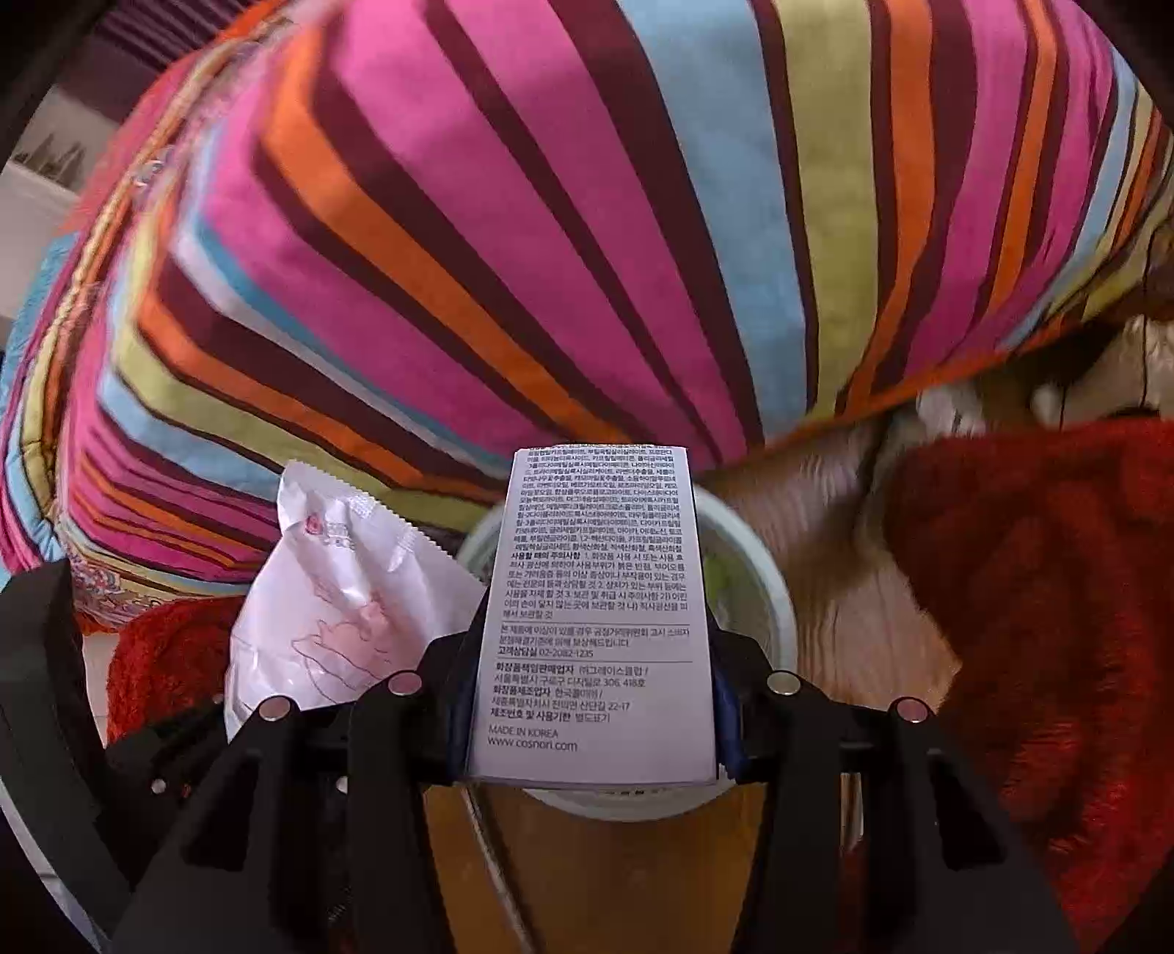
Query: Check whether the width of the white printed carton is under 2 cm. True or false?
Result: false
Query: The white printed carton or the basket: which one is farther away from the camera? Reply in plain English.
Result: The basket is further.
Query: How much distance lies between the white printed carton near (599,610) and the basket near (764,586), point to point? A rough figure will do. Reply in plain English.
Result: They're about 18 cm apart.
